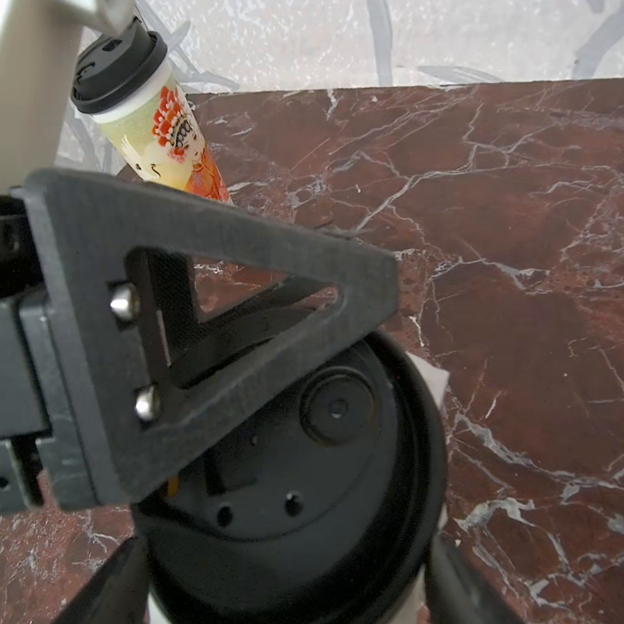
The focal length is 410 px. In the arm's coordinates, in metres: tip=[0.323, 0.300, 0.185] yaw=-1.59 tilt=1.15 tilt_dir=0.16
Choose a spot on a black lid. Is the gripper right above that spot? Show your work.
Black lid: at (300, 520)
Going straight down, the gripper lands at: (285, 555)
Error right in the picture ≈ 0.005 m
Error up in the picture ≈ 0.006 m
Picture right, in the arm's axes = (cos(yaw), sin(yaw)) = (cos(-1.59), sin(-1.59)) = (-0.019, -1.000)
Picture up, in the arm's axes = (-sin(yaw), cos(yaw)) = (1.000, -0.019)
Move = error right × picture right + error up × picture up = 0.005 × (-0.019, -1.000) + 0.006 × (1.000, -0.019) = (0.006, -0.005) m
New position = tip + move = (0.323, 0.300) + (0.006, -0.005) = (0.329, 0.295) m
Length of the move = √(0.006² + (-0.005)²) = 0.008 m
Lined up (within 0.02 m)? 0.008 < 0.02, so yes
